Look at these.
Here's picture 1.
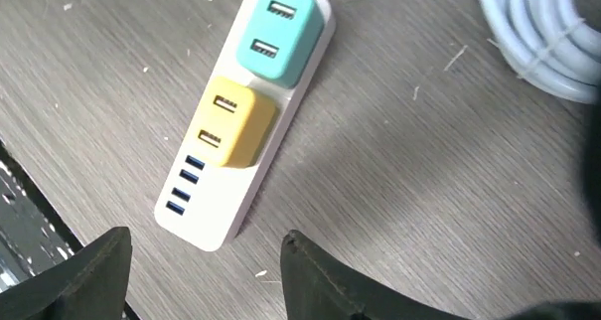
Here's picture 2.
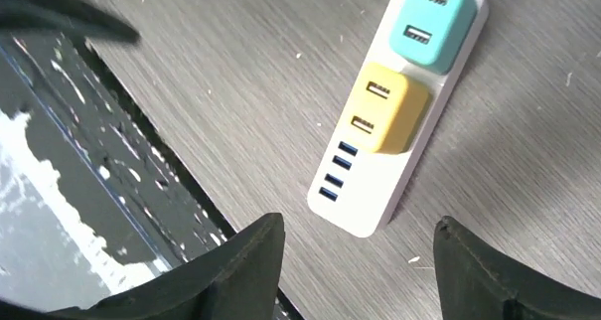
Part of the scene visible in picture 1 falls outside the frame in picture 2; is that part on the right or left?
right
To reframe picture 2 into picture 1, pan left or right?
right
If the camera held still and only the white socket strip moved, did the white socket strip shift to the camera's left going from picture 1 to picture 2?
no
